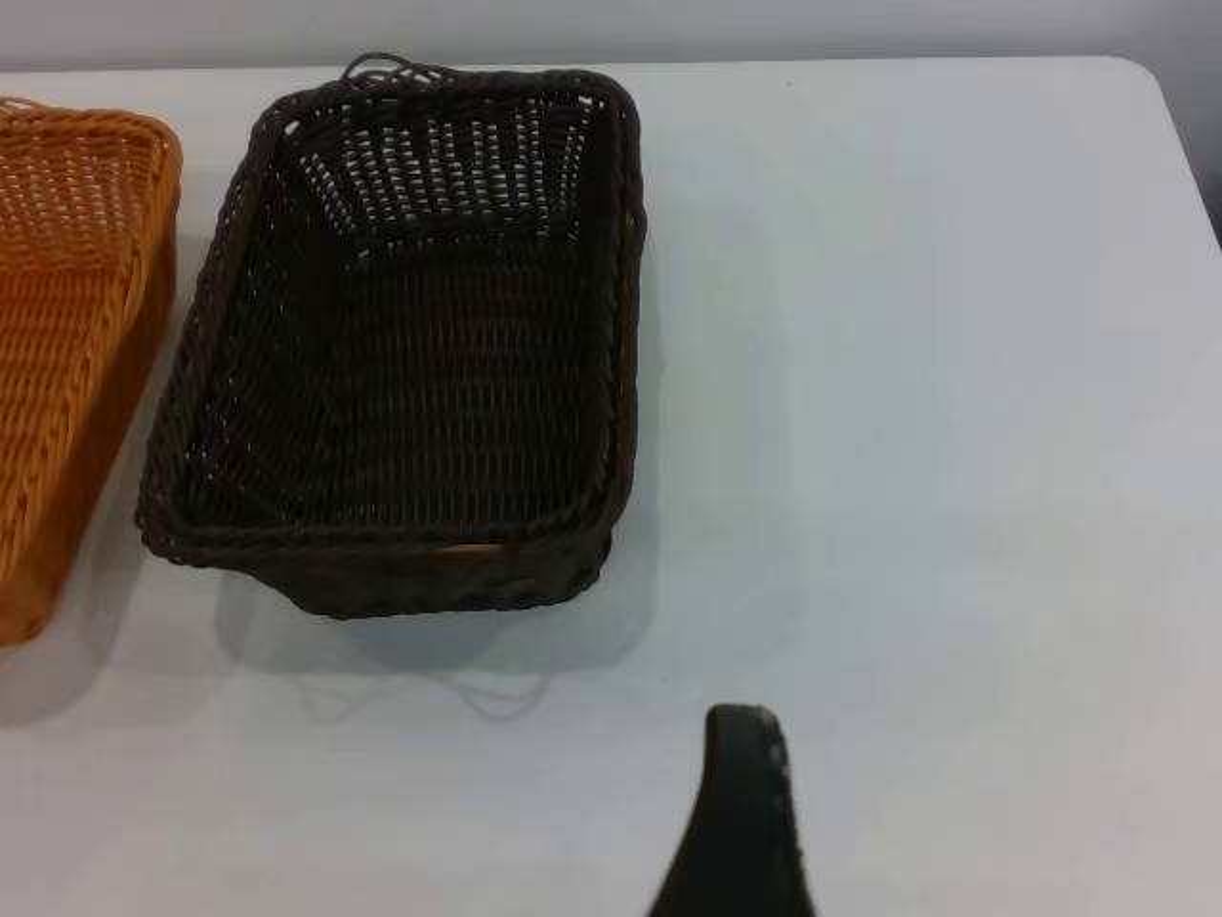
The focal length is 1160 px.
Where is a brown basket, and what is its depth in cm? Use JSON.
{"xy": [396, 428], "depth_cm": 57.4}
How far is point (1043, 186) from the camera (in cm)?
65.4
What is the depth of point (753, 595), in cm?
52.1
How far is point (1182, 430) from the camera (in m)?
0.56
